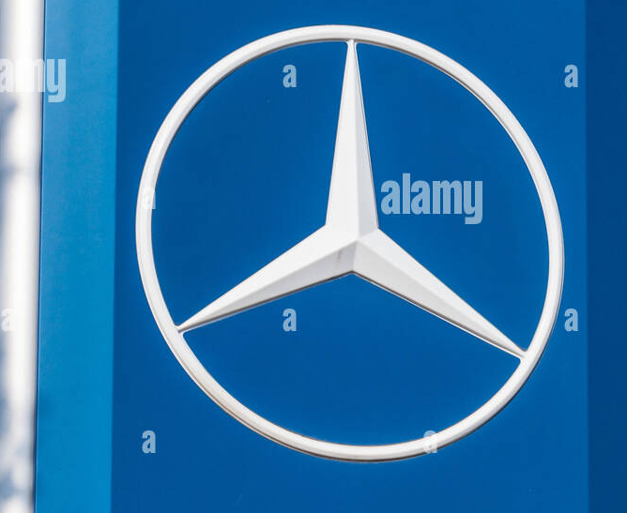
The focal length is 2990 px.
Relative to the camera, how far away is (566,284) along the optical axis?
12796 mm

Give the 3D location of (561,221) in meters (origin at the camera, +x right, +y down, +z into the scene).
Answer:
(1.07, -0.15, 12.90)

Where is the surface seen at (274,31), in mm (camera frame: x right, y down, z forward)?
(-162, -939, 12489)

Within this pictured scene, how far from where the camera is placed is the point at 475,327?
1250 centimetres

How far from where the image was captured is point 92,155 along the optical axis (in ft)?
39.5

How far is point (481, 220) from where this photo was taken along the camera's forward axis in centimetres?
1273

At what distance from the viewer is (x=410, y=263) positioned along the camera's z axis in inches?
489

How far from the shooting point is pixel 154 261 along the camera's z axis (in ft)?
39.1

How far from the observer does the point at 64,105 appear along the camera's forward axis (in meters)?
12.2

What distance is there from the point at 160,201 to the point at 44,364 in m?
0.81

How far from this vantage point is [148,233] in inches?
470

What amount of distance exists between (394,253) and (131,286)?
1.19 m

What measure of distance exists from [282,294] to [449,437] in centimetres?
92

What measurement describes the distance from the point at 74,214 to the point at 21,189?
0.89ft

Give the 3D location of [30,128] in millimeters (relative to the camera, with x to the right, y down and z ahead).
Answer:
(-1143, -516, 12154)

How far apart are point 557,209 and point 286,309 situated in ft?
4.81

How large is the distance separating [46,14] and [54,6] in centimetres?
5

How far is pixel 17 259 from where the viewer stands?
11954 mm
